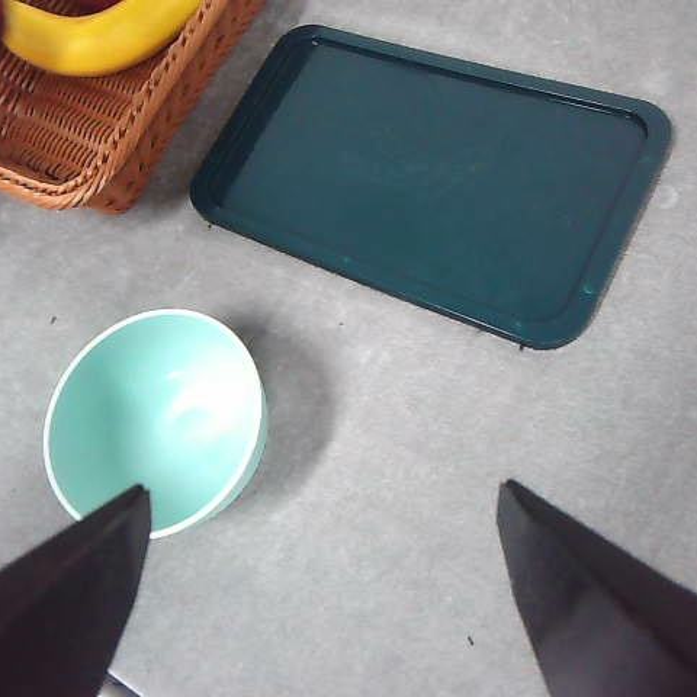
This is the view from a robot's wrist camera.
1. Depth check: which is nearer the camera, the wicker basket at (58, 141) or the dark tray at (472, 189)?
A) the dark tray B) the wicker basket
A
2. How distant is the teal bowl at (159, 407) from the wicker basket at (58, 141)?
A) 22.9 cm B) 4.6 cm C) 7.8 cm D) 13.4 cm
A
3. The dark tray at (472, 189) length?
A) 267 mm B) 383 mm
A
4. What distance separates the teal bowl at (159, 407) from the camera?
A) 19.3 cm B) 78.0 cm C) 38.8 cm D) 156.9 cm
C
